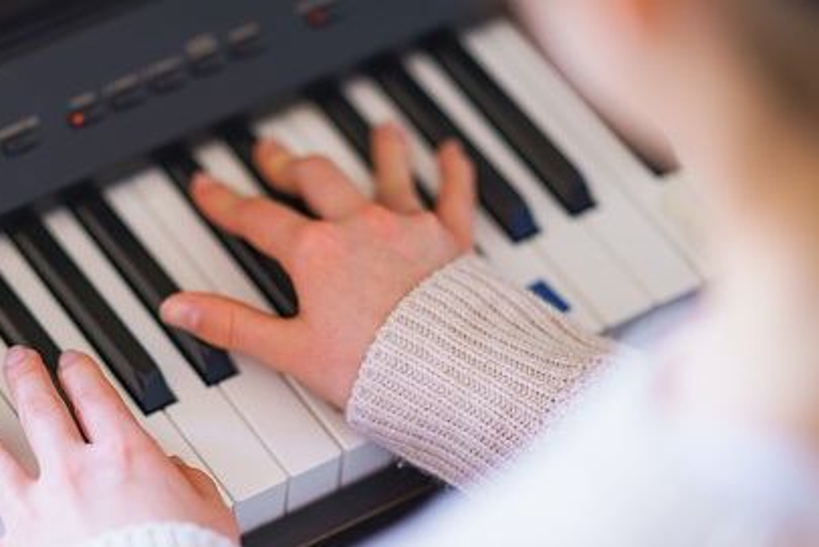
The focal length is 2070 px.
the spot at x=176, y=487 observed depth ... 69.4 cm
depth reading for the black piano key at pixel x=95, y=317 ... 76.2 cm
range to the spot at x=150, y=227 ... 79.6 cm
the spot at x=420, y=176 compared to the spot at x=664, y=523, nearer ... The spot at x=664, y=523
straight-line distance the black piano key at pixel x=95, y=317 to the spot at x=150, y=227 ... 5.2 cm
